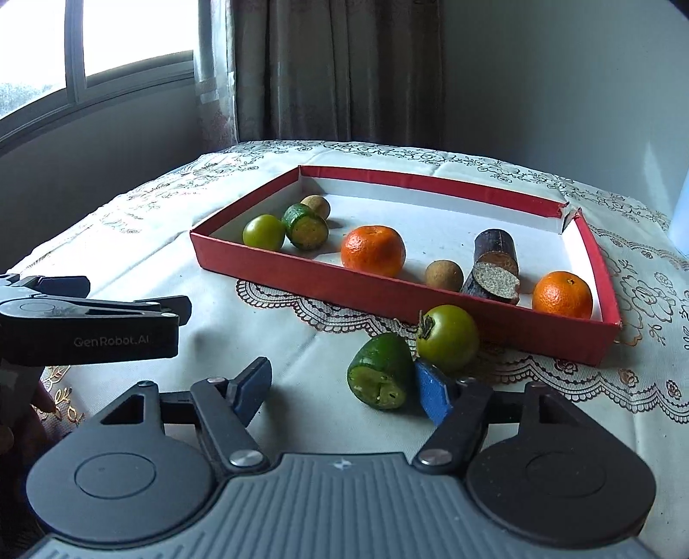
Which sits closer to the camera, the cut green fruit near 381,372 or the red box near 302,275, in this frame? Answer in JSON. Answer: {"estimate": "cut green fruit"}
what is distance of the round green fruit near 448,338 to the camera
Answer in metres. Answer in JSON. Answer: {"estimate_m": 0.148}
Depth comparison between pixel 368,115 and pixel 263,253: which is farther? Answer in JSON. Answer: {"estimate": "pixel 368,115"}
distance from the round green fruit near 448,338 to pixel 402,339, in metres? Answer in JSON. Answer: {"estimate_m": 0.023}
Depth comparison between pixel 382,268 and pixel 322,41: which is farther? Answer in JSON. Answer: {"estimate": "pixel 322,41"}
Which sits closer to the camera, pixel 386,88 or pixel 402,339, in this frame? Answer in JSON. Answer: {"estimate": "pixel 402,339"}
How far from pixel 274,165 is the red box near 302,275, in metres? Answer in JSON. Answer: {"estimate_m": 0.361}
